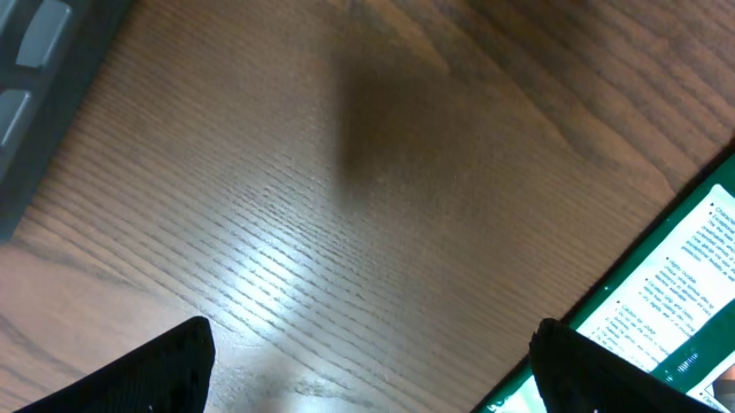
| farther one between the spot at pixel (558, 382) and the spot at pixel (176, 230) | The spot at pixel (176, 230). |
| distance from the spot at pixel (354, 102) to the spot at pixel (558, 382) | 14.7 centimeters. |
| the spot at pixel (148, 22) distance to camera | 17.8 centimeters. |
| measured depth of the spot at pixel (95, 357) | 20.7 centimeters. |
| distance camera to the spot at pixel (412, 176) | 19.3 centimeters. |
